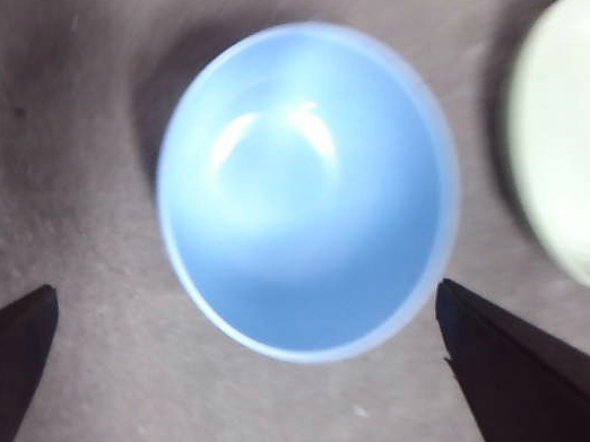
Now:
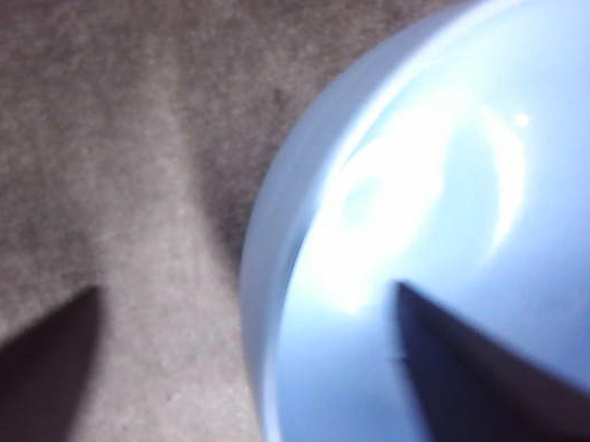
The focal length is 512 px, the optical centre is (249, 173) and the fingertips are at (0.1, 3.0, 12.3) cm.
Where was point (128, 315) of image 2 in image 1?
[103, 238]
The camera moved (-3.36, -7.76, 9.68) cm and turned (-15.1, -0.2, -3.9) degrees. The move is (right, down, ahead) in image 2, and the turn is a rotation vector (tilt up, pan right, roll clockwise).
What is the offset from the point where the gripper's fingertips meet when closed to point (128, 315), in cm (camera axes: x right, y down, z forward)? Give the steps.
Same point in image 1: (103, 238)
Lens distortion: small
Without the rotation = (103, 238) rotated by (15.1, 0.2, 3.9) degrees = (105, 92)
Parallax in y = 92 − 315 = -223 px
Pixels from centre = 92 − 173 = -81 px
Depth = (focal length × move down − pixels from centre × move ahead) ÷ parallax = (512 × (-7.76) − (-81) × 9.68) ÷ (-223) = (-3973.12 − (-784.08)) ÷ (-223) = -3189.04 ÷ (-223) = 14.3 cm
Right of the camera = (x − centre x) × depth ÷ focal length = (128 − 249) × 14.3 ÷ 512 = -3.4 cm
Down from the camera = (y − centre y) × depth ÷ focal length = (315 − 173) × 14.3 ÷ 512 = 4.0 cm
From the fingertips = (right, down, depth) − fingertips = (-3.4, 4.0, 14.3) − (0.1, 3.0, 12.3) = (-3.5, 1.0, 2.0) cm
Would the fingertips close on that exact spot? no
